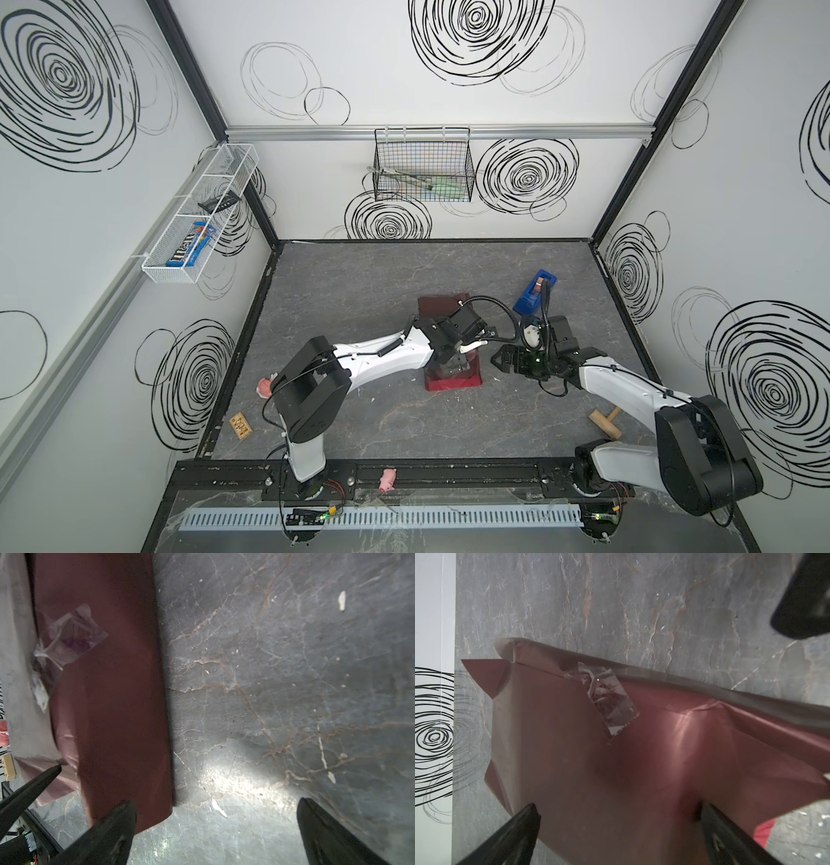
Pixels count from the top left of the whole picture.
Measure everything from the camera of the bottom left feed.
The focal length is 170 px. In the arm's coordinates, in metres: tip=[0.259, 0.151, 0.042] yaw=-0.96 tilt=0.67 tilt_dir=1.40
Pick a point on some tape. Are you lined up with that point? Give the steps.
Tape: pixel (71, 636)
Where the gripper would land if it went straight down: (242, 782)
Offset right in the picture ≈ -0.080 m
Offset up in the picture ≈ 0.089 m
Picture right, in the arm's axes = (cos(yaw), sin(yaw)) = (cos(-0.96), sin(-0.96)) = (0.574, -0.819)
Picture up, in the arm's axes = (-sin(yaw), cos(yaw)) = (0.819, 0.574)
Move = offset right · picture right + offset up · picture up = -0.080 · (0.574, -0.819) + 0.089 · (0.819, 0.574) = (0.027, 0.117) m
Target = tip + move = (0.259, 0.151) + (0.027, 0.117) = (0.286, 0.268) m
Distance to move = √(0.027² + 0.117²) = 0.120 m
Lined up (within 0.02 m)? 0.120 ≥ 0.02, so no
